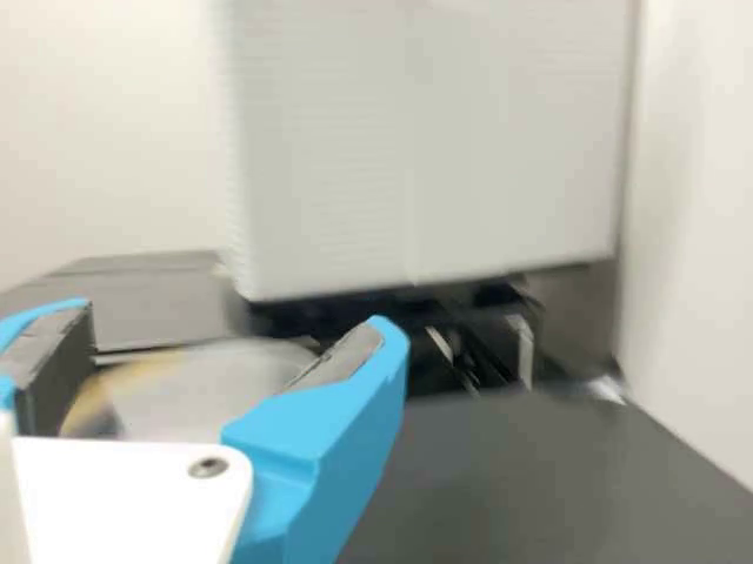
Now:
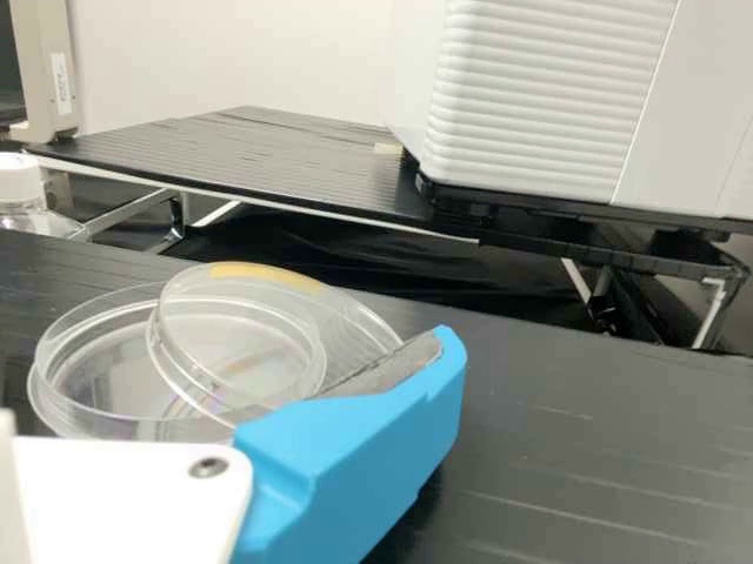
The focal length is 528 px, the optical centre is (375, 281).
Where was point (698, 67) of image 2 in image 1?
[439, 160]
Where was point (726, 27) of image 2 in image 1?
[450, 126]
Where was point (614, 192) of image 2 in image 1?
[407, 272]
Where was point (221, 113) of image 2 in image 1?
[49, 273]
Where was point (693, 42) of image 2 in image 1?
[428, 143]
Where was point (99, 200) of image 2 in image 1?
out of view
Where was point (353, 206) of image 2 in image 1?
[186, 339]
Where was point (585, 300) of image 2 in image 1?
[450, 361]
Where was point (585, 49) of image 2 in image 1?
[345, 165]
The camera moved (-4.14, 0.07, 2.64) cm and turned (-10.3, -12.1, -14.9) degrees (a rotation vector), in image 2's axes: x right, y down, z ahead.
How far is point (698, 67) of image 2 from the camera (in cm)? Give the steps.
Same point in image 1: (439, 160)
Lens distortion: small
Without the rotation = (439, 160) rotated by (10.3, 12.1, 14.9) degrees = (610, 84)
Shift in x = 610 − 698 = -88 px
Pixels from centre = 610 − 375 = 235 px
Depth = (focal length × move right − pixels from centre × move ahead) ÷ shift = (528 × (-4.14) − 235 × 2.64) ÷ (-88) = (-2185.92 − 620.4) ÷ (-88) = -2806.32 ÷ (-88) = 31.9 cm
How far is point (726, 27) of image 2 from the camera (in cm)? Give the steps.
Same point in image 1: (450, 126)
Lens distortion: small
Without the rotation = (450, 126) rotated by (10.3, 12.1, 14.9) degrees = (635, 47)
Shift in x = 635 − 726 = -91 px
Pixels from centre = 635 − 375 = 260 px
Depth = (focal length × move right − pixels from centre × move ahead) ÷ shift = (528 × (-4.14) − 260 × 2.64) ÷ (-91) = (-2185.92 − 686.4) ÷ (-91) = -2872.32 ÷ (-91) = 31.6 cm
